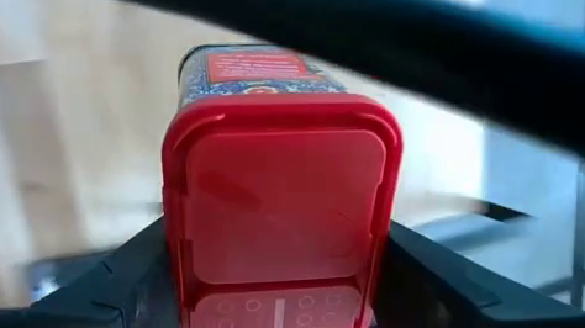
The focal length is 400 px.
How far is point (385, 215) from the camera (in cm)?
8.3
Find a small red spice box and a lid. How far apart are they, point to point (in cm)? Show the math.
Small red spice box: pixel (279, 213), depth ≈ 8.0 cm
Lid: pixel (178, 269), depth ≈ 8.4 cm
Offset in the image plane ≈ 2.4 cm
Depth offset = 8.4 − 8.0 = 0.4 cm
Total distance = √(offset in the image plane² + depth offset²) = √(2.4² + 0.4²) = 2.4 cm
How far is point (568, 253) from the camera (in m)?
1.67
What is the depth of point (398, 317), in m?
0.08
